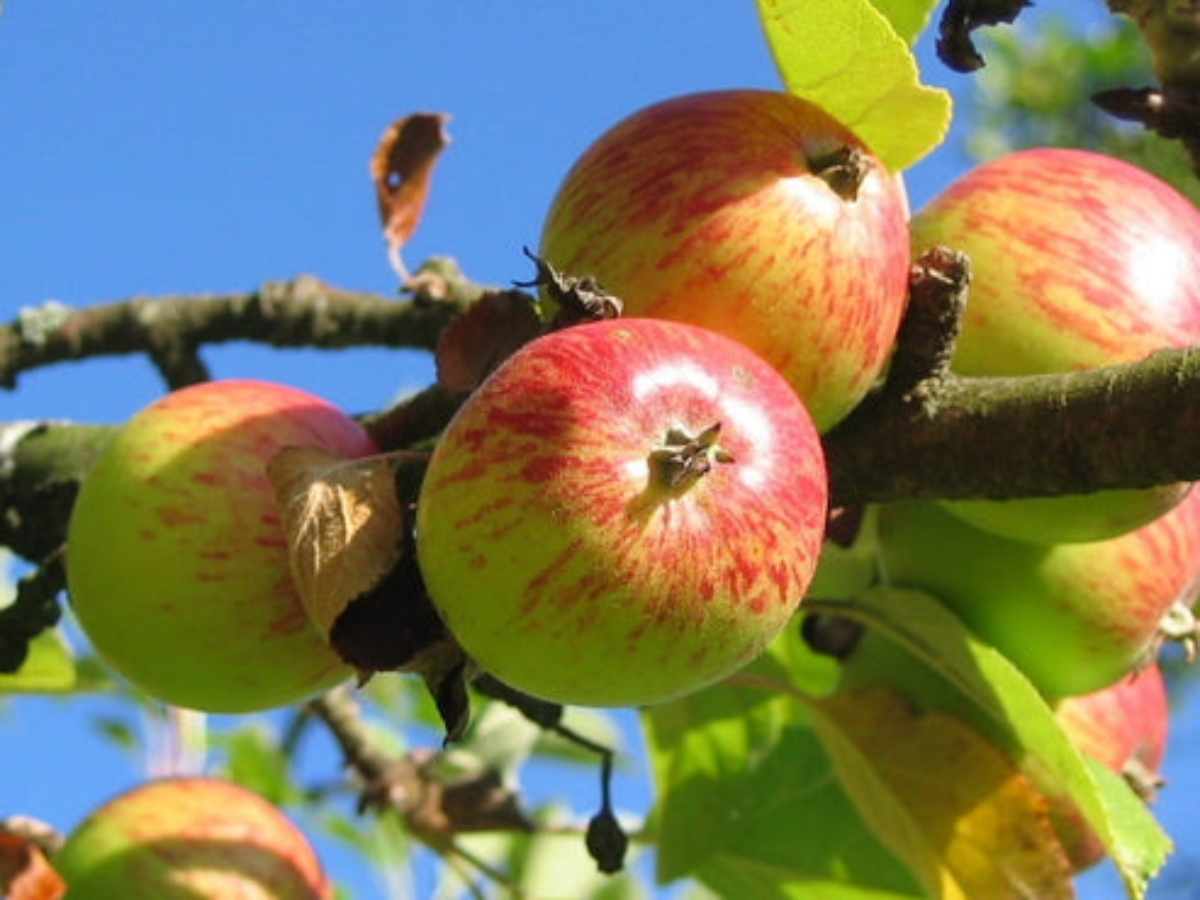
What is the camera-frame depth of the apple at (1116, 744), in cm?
54.9
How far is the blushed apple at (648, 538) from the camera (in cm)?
39.5
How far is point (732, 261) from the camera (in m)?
0.437
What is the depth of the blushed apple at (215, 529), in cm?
46.0
